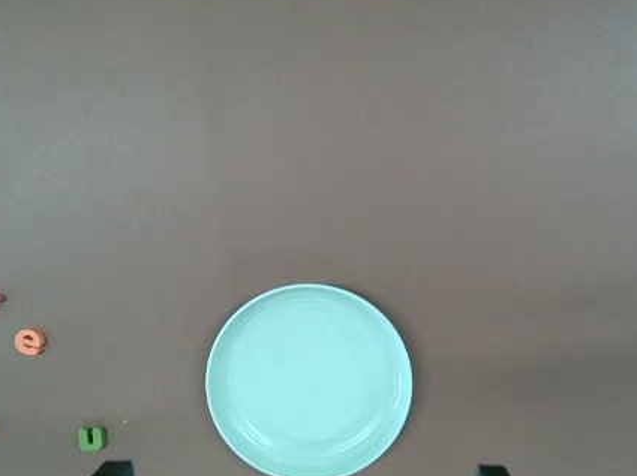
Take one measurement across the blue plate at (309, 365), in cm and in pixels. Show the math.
Real span ≈ 19.7 cm
Edge pixels: (206, 383), (411, 383)
Apparent span = 411 - 206 = 205 px
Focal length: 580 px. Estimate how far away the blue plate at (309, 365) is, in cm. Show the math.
Depth = focal length · real span / apparent span = 580 · 19.7 / 205 = 55.7 cm
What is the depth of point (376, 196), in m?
0.56
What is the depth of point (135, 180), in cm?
55.3
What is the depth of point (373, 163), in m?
0.55
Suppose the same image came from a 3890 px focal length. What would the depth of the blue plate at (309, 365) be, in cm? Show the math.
Depth = focal length · real span / apparent span = 3890 · 19.7 / 205 = 373.8 cm
